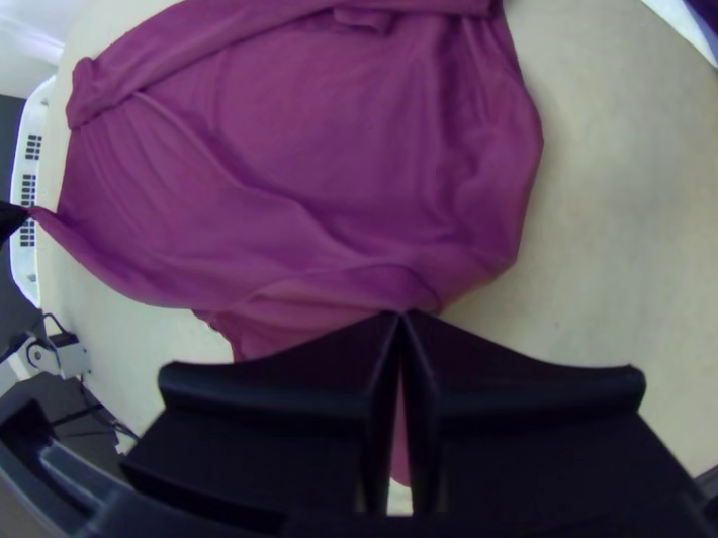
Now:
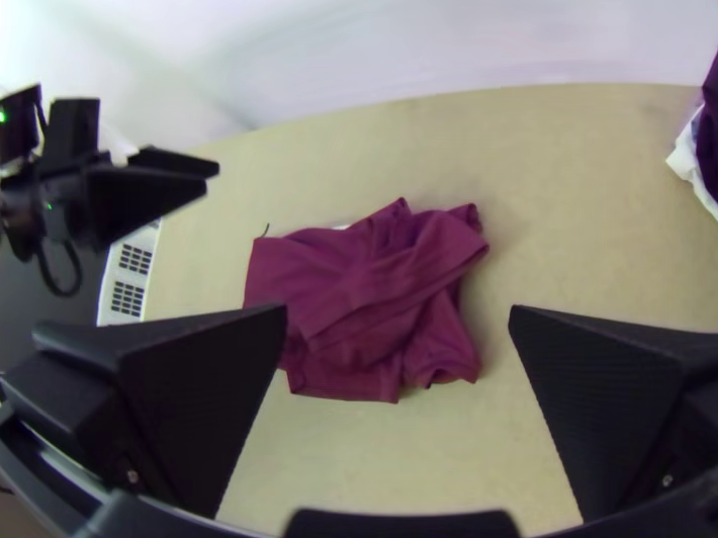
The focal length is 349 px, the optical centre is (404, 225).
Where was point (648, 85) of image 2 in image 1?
out of view
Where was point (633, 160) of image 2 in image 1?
out of view
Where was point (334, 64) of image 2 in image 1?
out of view
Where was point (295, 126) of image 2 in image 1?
out of view
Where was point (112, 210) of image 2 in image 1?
moved
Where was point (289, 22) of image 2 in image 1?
out of view
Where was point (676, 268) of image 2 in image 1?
out of view
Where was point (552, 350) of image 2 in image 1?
on the gripper
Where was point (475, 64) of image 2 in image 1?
out of view
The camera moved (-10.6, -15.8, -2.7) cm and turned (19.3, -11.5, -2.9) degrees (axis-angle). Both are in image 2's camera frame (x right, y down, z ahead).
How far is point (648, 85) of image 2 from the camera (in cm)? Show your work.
Match in image 1: out of view, so can't triangulate
Depth by eye ≈ 30.0 cm
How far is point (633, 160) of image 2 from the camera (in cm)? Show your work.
Match in image 1: out of view, so can't triangulate
Depth by eye ≈ 29.0 cm
